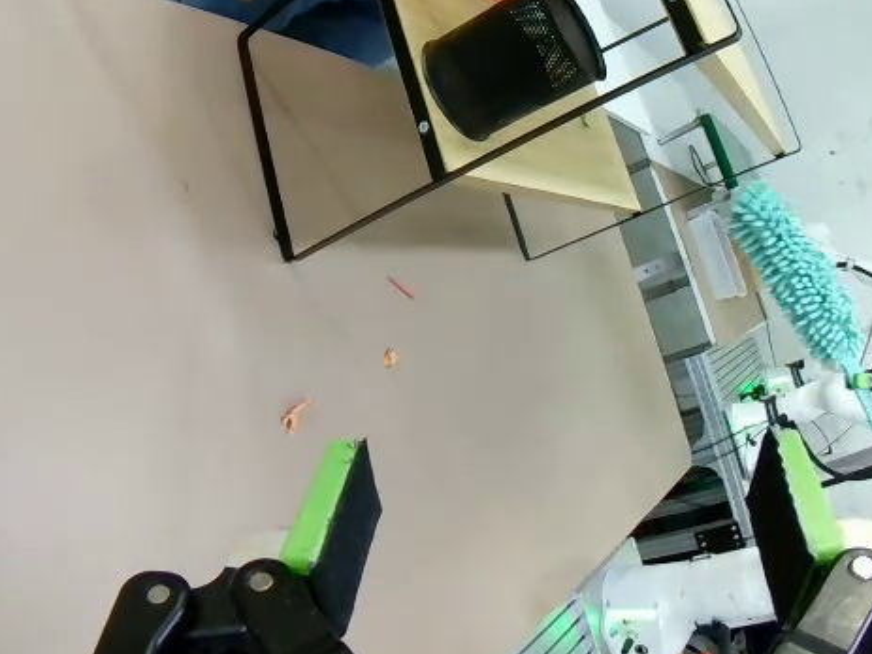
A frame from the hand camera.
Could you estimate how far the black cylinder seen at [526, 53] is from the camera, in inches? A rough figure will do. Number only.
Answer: 16
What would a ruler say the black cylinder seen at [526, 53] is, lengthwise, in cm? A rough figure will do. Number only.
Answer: 11
